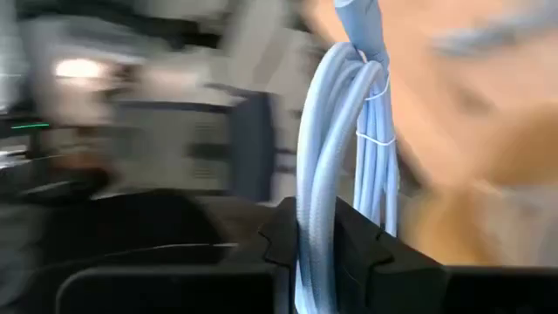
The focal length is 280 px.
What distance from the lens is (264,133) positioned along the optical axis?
1.275 metres

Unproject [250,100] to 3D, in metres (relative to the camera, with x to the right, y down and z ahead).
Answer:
(-0.147, -0.290, 1.404)

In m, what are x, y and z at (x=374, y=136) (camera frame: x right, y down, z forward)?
(0.045, -0.011, 0.136)

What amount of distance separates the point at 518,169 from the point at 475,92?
79 millimetres

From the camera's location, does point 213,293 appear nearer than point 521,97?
Yes

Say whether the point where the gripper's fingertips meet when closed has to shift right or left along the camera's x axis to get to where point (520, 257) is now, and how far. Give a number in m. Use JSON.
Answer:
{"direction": "right", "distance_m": 0.190}

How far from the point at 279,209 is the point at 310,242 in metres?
0.015

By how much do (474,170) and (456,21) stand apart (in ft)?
0.496

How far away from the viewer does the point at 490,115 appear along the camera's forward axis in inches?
9.97

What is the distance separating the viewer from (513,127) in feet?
0.782

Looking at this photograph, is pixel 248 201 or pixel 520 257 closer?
pixel 520 257

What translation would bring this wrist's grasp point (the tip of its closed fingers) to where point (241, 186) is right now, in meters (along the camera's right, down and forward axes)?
(-0.207, 0.121, 1.345)

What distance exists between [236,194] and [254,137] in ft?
1.117

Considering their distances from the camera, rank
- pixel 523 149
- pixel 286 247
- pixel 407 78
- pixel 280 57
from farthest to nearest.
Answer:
pixel 280 57
pixel 407 78
pixel 523 149
pixel 286 247

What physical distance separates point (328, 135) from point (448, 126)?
0.836ft

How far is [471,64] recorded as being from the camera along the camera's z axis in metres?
0.269

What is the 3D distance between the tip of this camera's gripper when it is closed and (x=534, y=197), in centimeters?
22.7

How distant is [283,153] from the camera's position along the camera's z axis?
1.290 meters

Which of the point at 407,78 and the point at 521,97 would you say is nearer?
the point at 521,97

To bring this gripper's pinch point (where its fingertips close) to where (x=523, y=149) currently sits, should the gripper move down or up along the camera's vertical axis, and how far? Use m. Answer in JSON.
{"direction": "up", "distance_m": 0.026}

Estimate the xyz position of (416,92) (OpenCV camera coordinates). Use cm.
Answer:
(15.4, -7.5, 31.8)

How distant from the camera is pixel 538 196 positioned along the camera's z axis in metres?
0.224

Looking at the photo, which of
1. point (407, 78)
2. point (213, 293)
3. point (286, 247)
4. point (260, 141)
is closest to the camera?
point (213, 293)

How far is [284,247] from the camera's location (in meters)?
0.065

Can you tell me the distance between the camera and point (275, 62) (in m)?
2.197

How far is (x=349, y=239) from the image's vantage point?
0.231 ft
